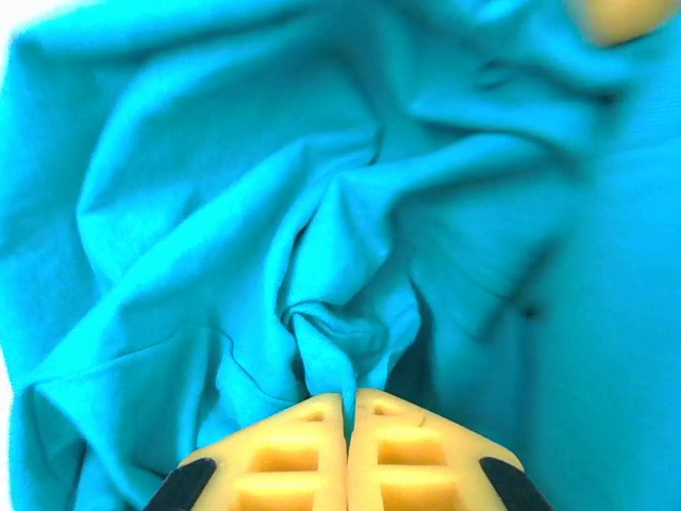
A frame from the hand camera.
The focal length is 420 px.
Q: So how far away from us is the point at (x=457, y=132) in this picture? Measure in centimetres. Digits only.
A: 10.1
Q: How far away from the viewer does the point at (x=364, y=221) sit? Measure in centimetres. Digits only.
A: 10.4
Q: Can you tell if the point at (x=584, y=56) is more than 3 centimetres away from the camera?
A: yes
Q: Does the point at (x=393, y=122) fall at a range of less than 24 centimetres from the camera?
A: yes
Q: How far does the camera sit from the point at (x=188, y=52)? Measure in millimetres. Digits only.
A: 95
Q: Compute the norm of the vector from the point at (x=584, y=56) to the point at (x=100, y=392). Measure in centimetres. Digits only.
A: 13.2
